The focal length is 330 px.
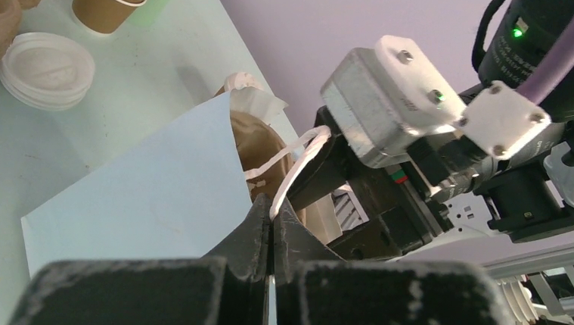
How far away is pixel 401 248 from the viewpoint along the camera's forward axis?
0.155 metres

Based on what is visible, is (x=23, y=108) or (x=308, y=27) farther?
(x=308, y=27)

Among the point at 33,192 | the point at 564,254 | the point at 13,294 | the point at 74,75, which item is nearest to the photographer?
the point at 13,294

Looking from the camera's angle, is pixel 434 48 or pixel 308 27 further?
pixel 308 27

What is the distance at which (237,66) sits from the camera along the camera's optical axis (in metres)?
0.773

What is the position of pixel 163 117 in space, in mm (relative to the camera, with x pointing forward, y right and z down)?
(530, -204, -74)

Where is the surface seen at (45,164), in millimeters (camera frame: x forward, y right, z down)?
(366, -281, 3)

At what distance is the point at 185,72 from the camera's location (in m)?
0.620

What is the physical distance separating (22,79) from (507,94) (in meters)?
0.457

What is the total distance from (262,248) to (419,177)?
104mm

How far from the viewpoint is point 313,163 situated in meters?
0.199

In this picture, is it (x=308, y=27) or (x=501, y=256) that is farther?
(x=308, y=27)

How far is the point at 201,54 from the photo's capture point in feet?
2.249

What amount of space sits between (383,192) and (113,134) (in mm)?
408

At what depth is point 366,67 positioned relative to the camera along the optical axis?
0.380 feet

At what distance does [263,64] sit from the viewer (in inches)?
35.82

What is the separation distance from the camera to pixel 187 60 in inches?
25.18

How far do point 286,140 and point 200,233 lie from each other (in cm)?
59.7

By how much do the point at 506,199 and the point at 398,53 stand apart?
1.248ft

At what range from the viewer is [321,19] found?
804 millimetres

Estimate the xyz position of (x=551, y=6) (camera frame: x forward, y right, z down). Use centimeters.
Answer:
(13.1, 10.5, -6.2)

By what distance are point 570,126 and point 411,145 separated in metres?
0.159

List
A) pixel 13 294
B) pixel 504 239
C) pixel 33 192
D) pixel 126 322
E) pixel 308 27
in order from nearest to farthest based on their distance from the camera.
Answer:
pixel 126 322, pixel 13 294, pixel 33 192, pixel 504 239, pixel 308 27
